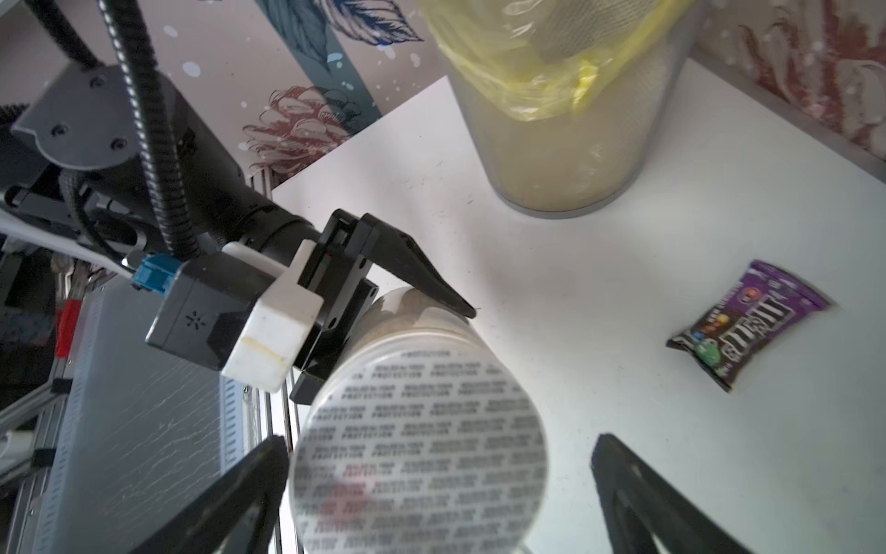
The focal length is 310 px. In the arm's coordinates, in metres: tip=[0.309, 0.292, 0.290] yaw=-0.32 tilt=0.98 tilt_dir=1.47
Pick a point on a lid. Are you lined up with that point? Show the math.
Lid: pixel (416, 456)
Spot straight below the gripper: (445, 450)
Error right in the image ≈ -0.009 m
Error up in the image ≈ -0.002 m
Image right, in the arm's axes = (cos(yaw), sin(yaw)) = (cos(-0.32), sin(-0.32)) = (0.949, -0.315)
Image up, in the arm's axes = (-sin(yaw), cos(yaw)) = (0.315, 0.949)
Move = error right × image right + error up × image up = -0.009 × (0.949, -0.315) + (-0.002) × (0.315, 0.949) = (-0.009, 0.001) m
Target = tip + move = (0.309, 0.292) + (-0.009, 0.001) = (0.300, 0.293) m
Length of the move = √((-0.009)² + 0.001²) = 0.009 m
Lined up (within 0.02 m)? 0.009 < 0.02, so yes
